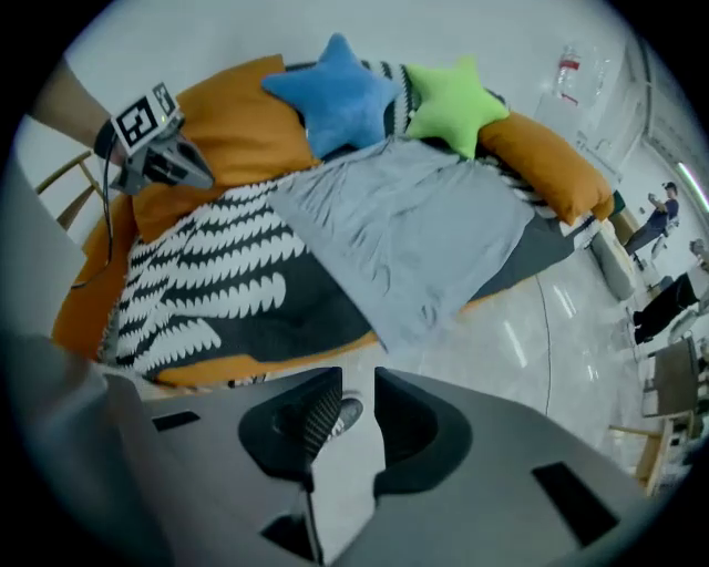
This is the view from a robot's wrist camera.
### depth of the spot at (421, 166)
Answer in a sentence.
The spot at (421, 166) is at a depth of 33.7 cm.

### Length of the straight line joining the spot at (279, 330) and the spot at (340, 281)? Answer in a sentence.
The distance of the spot at (279, 330) from the spot at (340, 281) is about 9.7 cm.

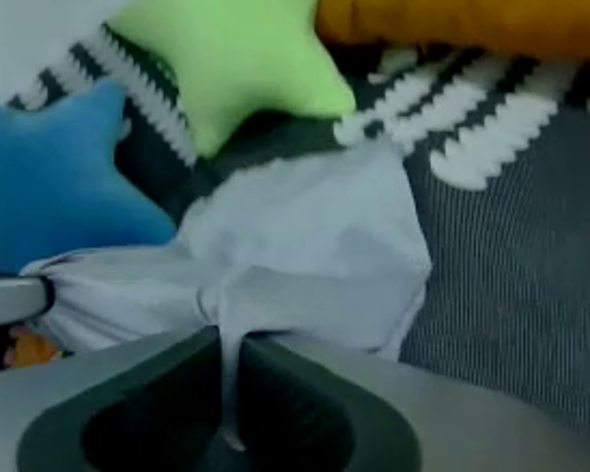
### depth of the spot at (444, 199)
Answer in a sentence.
The spot at (444, 199) is at a depth of 22.7 cm.

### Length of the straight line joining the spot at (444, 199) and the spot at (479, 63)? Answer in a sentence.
The distance of the spot at (444, 199) from the spot at (479, 63) is about 19.9 cm.

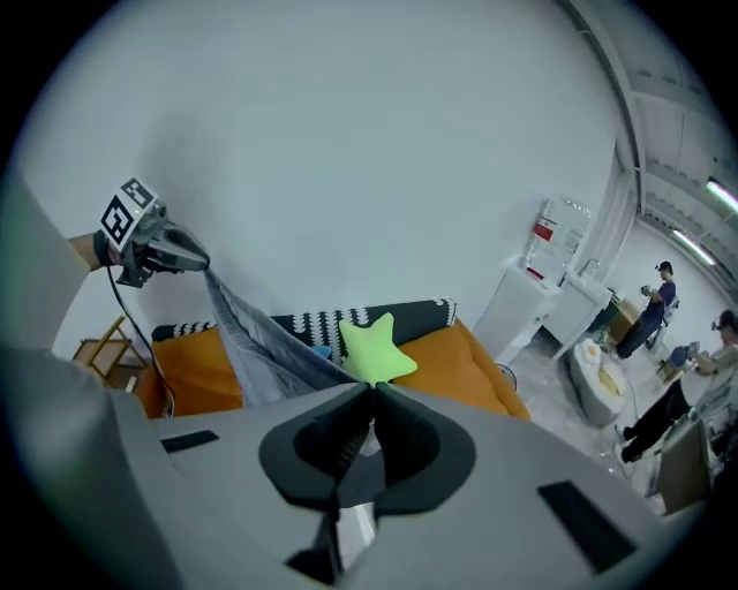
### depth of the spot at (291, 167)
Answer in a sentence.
The spot at (291, 167) is at a depth of 40.0 cm.

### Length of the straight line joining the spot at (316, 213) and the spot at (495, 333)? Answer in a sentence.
The distance of the spot at (316, 213) from the spot at (495, 333) is about 126.5 cm.

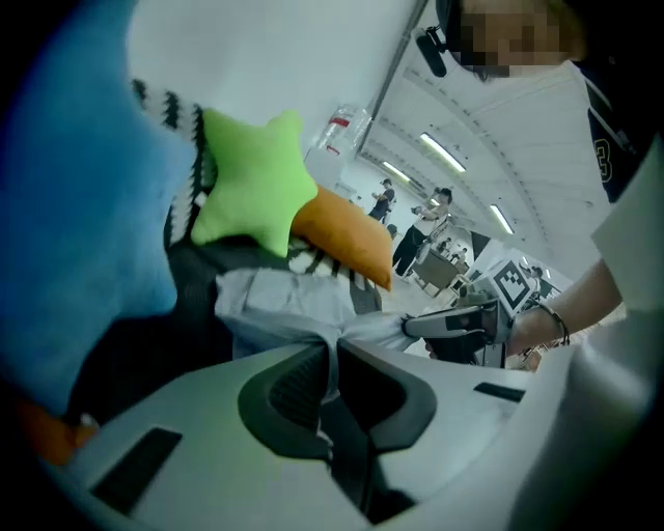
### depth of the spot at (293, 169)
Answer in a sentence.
The spot at (293, 169) is at a depth of 32.0 cm.

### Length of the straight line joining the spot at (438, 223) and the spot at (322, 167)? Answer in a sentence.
The distance of the spot at (438, 223) from the spot at (322, 167) is about 230.0 cm.

